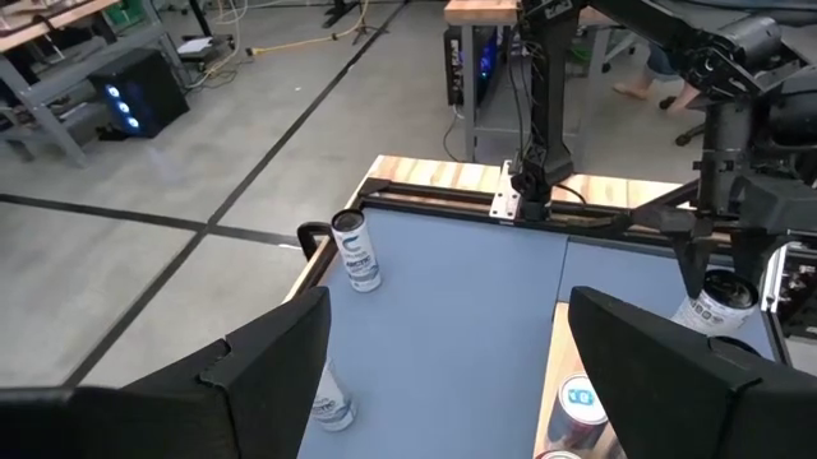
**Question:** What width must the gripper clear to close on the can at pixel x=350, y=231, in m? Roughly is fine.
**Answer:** Around 0.05 m.

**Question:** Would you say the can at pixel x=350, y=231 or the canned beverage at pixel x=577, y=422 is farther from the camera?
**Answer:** The can.

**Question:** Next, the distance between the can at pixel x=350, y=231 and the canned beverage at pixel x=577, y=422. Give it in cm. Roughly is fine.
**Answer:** Around 40 cm.

